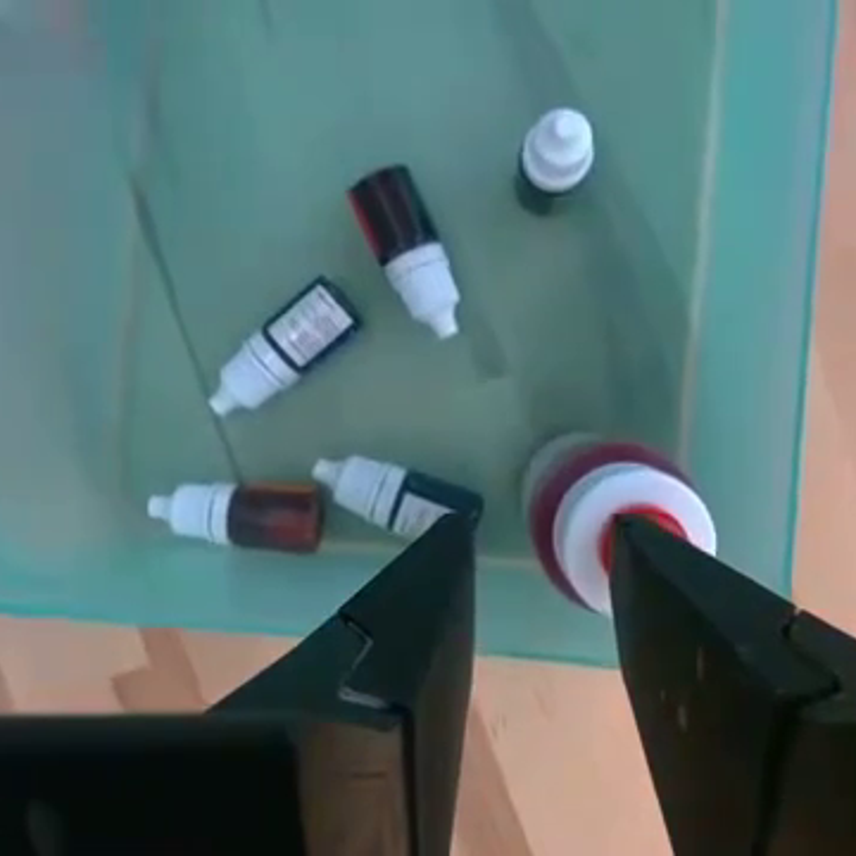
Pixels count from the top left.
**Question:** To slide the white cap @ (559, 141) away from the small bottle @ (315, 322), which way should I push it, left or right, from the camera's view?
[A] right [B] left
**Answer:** A

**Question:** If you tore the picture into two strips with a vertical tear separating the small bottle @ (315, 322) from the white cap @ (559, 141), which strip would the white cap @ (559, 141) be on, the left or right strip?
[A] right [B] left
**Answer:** A

